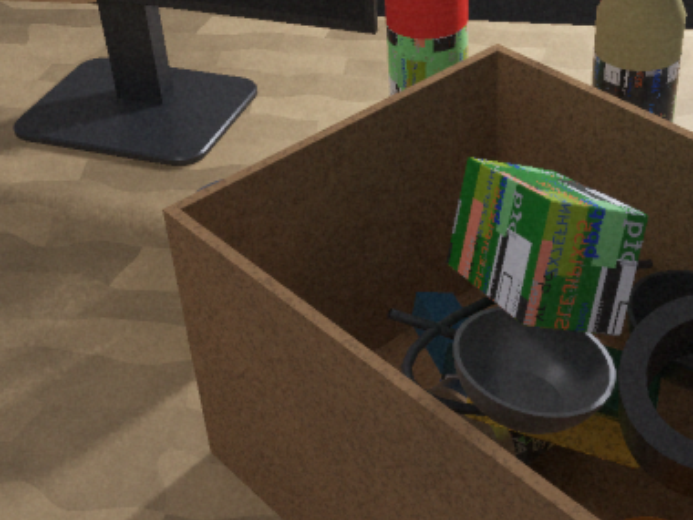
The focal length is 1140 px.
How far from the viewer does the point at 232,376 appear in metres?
0.751

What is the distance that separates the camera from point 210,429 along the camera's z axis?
2.725ft

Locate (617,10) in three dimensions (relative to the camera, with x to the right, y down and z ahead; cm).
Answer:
(22.6, -20.9, 93.4)

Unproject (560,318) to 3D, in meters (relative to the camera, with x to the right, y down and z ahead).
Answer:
(0.118, 0.032, 0.625)

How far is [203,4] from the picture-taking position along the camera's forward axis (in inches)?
44.00

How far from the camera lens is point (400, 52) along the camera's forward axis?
40.83 inches

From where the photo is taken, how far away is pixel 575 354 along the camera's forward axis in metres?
0.671

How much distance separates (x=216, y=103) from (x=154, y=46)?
88 mm

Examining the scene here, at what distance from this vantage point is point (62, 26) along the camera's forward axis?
1.412 metres

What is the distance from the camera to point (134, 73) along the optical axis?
121.7cm

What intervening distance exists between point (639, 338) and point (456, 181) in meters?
0.284

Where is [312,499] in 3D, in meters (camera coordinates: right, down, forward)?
(-0.021, 0.152, 0.739)

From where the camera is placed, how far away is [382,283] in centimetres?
88.5

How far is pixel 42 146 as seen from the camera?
1197 mm
